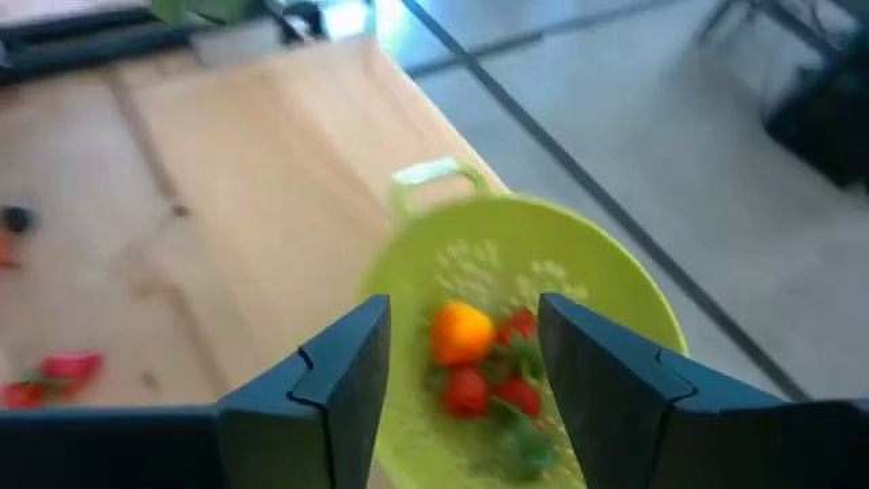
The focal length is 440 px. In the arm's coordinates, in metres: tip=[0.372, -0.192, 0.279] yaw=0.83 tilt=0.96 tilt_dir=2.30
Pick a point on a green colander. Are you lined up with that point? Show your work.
Green colander: at (543, 273)
Spot straight below the gripper: (418, 420)
Error right in the image ≈ 0.067 m
Error up in the image ≈ 0.078 m
Image right, in the arm's axes = (cos(yaw), sin(yaw)) = (cos(0.83), sin(0.83)) = (0.675, 0.738)
Image up, in the arm's axes = (-sin(yaw), cos(yaw)) = (-0.738, 0.675)
Move = error right × image right + error up × image up = 0.067 × (0.675, 0.738) + 0.078 × (-0.738, 0.675) = (-0.012, 0.102) m
New position = tip + move = (0.372, -0.192) + (-0.012, 0.102) = (0.360, -0.090) m
Length of the move = √((-0.012)² + 0.102²) = 0.103 m
Lined up (within 0.02 m)? 0.103 ≥ 0.02, so no
